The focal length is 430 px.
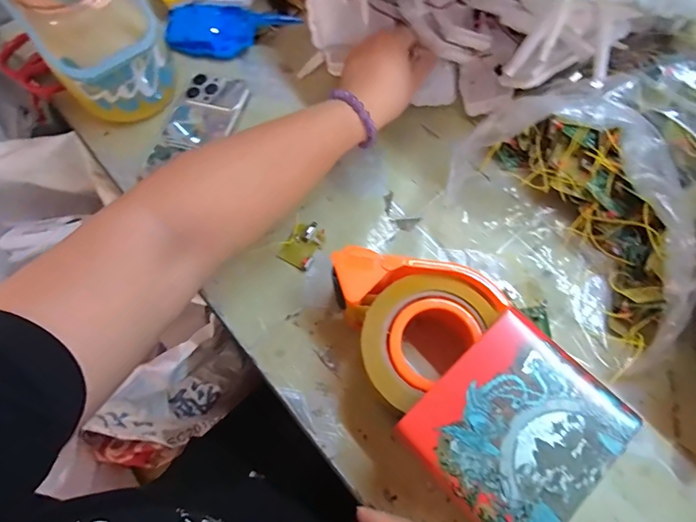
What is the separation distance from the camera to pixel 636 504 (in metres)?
0.321

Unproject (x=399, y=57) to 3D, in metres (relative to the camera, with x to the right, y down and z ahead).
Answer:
(0.049, -0.190, 0.401)

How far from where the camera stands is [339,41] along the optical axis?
448 mm

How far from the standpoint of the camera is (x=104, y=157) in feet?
1.666

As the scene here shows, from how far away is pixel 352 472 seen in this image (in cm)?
34.0

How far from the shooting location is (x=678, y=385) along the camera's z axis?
35.2cm

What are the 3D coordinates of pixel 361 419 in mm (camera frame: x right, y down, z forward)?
(12, 134, 359)

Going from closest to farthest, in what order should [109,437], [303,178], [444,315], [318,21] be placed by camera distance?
[303,178], [444,315], [318,21], [109,437]

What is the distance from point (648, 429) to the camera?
1.115 ft

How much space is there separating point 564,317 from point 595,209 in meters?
0.106

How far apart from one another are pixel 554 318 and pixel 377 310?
174mm

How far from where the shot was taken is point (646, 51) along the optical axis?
0.391 metres

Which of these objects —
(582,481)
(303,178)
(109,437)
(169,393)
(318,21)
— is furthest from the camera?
(109,437)

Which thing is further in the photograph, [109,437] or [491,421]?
[109,437]

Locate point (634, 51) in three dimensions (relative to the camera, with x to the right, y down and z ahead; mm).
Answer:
(270, -197, 393)

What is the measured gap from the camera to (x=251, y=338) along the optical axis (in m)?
0.389

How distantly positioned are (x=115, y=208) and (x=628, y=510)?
1.436 feet

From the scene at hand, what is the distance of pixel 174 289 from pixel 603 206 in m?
0.372

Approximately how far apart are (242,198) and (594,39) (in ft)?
1.071

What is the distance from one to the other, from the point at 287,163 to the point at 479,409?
228 mm

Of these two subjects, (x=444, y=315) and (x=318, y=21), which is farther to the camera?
(x=318, y=21)

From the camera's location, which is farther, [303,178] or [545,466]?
[303,178]

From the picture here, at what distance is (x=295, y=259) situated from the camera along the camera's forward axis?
1.366ft
